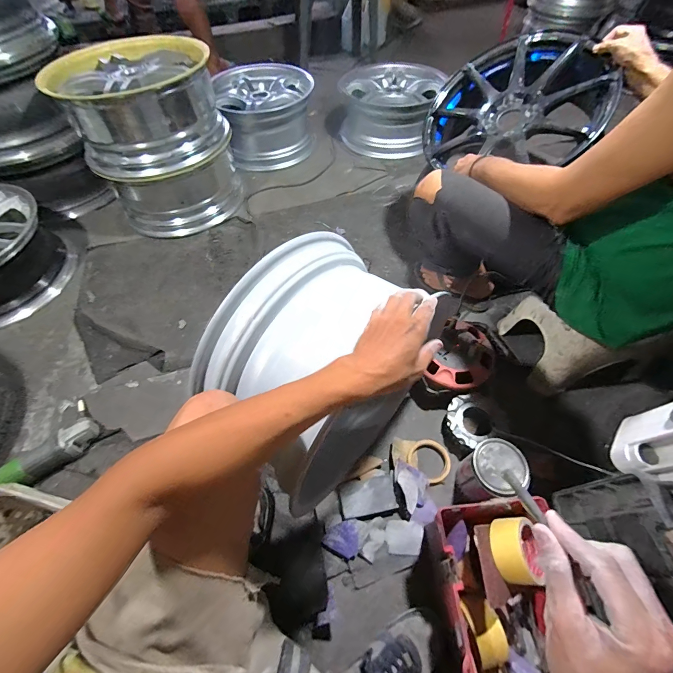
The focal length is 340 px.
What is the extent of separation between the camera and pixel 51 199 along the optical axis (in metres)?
1.26

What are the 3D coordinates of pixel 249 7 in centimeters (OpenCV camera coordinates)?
(-51.9, -196.2, 197.9)

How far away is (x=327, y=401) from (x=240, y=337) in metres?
0.22

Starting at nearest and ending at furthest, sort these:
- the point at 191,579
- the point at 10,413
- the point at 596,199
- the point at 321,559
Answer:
the point at 191,579, the point at 596,199, the point at 321,559, the point at 10,413

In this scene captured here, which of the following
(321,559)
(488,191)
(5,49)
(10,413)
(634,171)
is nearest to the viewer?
(634,171)

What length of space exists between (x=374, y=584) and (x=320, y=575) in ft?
0.35

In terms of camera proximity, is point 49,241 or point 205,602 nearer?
point 205,602

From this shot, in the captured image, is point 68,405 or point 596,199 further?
point 68,405

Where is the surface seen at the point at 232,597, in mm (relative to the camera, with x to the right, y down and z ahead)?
(-119, 296, 392)

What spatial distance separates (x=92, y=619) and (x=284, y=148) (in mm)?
1527

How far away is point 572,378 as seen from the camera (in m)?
0.80

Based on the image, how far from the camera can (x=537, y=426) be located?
746mm

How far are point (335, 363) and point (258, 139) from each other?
137.7cm

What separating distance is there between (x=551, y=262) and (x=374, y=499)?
1.929 feet

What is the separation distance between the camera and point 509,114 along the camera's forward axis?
854 mm

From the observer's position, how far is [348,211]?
1.29m

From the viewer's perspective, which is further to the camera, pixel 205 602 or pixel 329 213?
pixel 329 213

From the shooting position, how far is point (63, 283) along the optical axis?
111.3cm

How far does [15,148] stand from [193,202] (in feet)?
2.01

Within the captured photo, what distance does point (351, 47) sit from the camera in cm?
218.6

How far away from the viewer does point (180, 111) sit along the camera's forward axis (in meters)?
1.00

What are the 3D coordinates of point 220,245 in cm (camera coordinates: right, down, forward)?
(-40.1, -31.5, 116.6)

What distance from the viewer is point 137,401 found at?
88.1 centimetres
